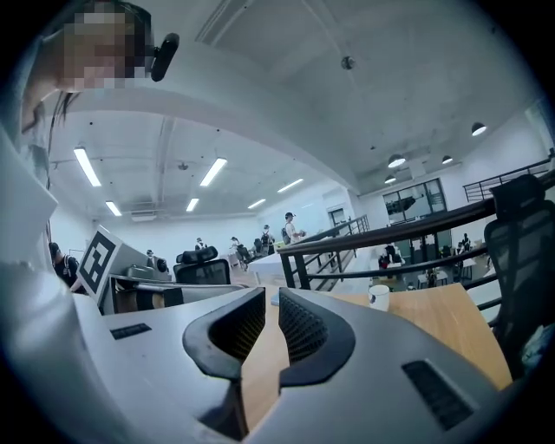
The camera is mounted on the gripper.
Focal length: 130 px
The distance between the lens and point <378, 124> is 240.9 centimetres.
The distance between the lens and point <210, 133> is 244.8 centimetres.
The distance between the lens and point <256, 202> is 612.8 centimetres.
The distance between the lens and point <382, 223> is 508.9 centimetres.
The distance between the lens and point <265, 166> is 447.3 centimetres.
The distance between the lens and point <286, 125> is 152.7 centimetres.
